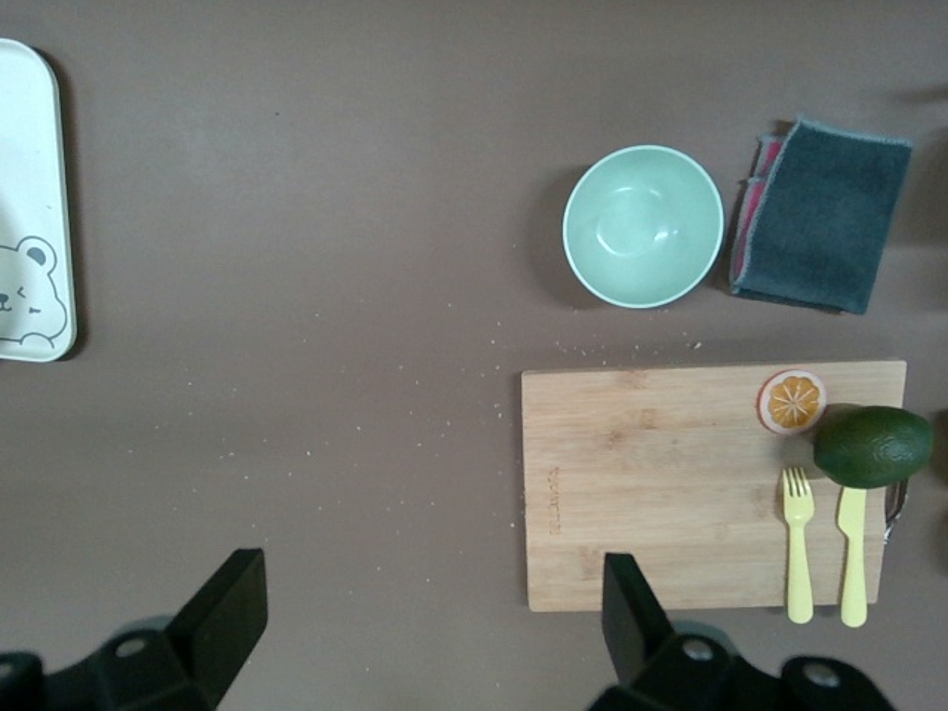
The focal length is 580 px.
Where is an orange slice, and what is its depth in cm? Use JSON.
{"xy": [791, 403], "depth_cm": 49.0}
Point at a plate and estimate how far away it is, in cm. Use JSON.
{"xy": [37, 299], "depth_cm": 50.6}
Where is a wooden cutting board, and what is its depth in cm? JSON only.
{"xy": [653, 462], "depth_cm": 50.8}
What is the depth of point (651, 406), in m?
0.496
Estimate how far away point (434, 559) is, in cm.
55.5
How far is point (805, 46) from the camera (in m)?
0.441
